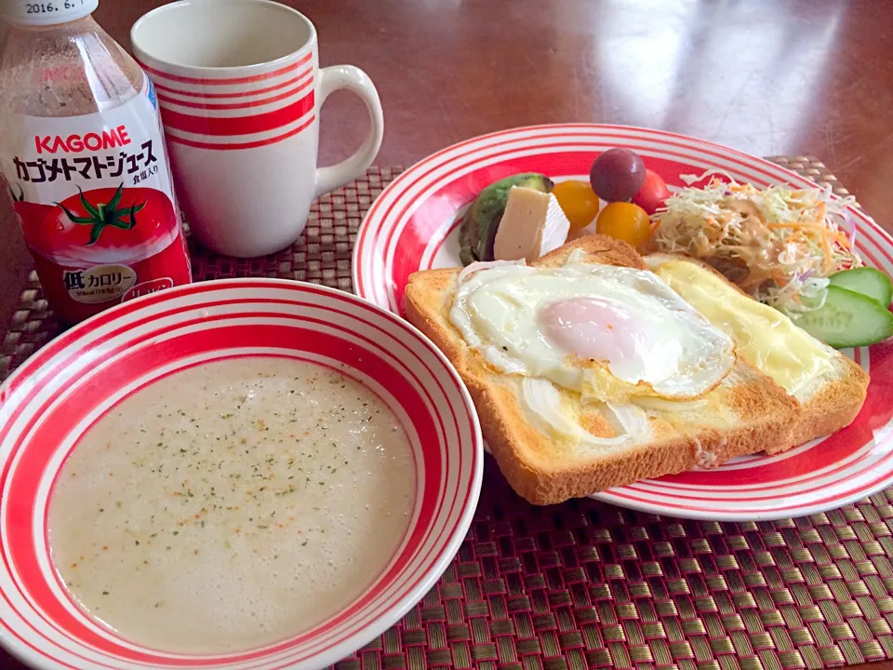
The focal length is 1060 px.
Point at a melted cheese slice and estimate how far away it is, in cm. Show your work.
Location: (753, 328)
Endpoints: (646, 259), (819, 378)
Size in the image = √((819 - 646)² + (378 - 259)²) = 210 px
Physical size ≈ 8.0 cm
Depth = focal length × physical size / size in the image = 1060 × 8.0 / 210 = 40.4 cm
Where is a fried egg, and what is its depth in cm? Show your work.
Location: (592, 329)
Endpoints: (455, 301), (734, 360)
Size in the image = √((734 - 455)² + (360 - 301)²) = 285 px
Physical size ≈ 10.4 cm
Depth = focal length × physical size / size in the image = 1060 × 10.4 / 285 = 38.7 cm
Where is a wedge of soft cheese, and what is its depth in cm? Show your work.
Location: (529, 226)
Endpoints: (499, 260), (554, 196)
Size in the image = √((554 - 499)² + (260 - 196)²) = 84 px
Physical size ≈ 3.5 cm
Depth = focal length × physical size / size in the image = 1060 × 3.5 / 84 = 44.2 cm
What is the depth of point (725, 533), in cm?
35.0
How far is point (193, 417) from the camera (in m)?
0.329
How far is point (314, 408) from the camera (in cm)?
33.2
